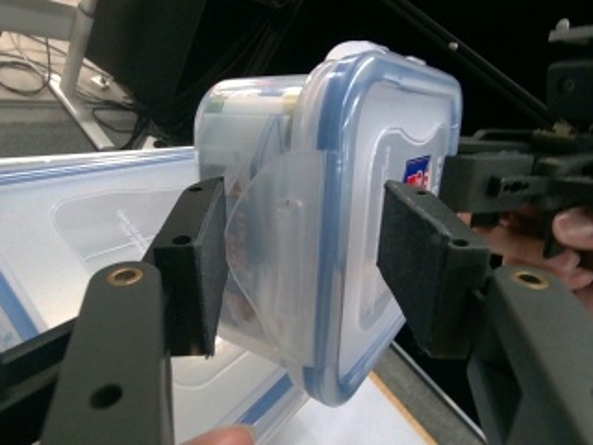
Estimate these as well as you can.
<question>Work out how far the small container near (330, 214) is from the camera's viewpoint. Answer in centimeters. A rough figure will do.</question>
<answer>10 cm.</answer>
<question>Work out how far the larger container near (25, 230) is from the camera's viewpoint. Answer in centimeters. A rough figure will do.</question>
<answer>13 cm.</answer>
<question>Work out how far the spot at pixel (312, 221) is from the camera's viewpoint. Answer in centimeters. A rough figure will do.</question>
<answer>10 cm.</answer>
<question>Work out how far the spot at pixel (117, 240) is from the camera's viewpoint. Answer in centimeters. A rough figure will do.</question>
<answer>14 cm.</answer>
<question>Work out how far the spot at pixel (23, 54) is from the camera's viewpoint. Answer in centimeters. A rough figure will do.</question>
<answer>177 cm.</answer>
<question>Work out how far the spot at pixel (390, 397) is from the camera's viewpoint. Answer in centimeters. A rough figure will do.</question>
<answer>57 cm.</answer>
